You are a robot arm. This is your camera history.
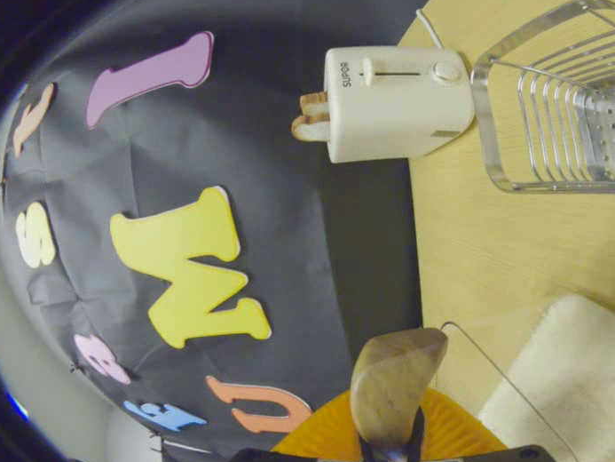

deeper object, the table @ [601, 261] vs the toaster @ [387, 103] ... The toaster.
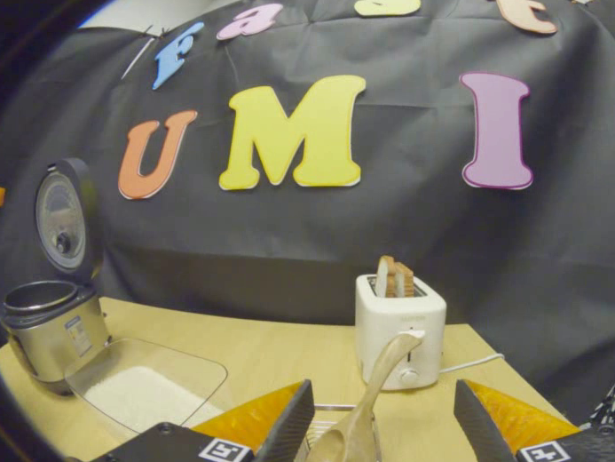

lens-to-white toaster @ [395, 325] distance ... 35 centimeters.
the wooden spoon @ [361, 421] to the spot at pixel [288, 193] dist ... 54 centimeters.
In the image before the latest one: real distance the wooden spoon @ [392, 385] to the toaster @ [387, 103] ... 29 centimeters.
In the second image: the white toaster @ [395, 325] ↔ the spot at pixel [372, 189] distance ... 33 centimeters.
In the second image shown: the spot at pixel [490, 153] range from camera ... 48 centimeters.
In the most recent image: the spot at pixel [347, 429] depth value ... 17 centimeters.
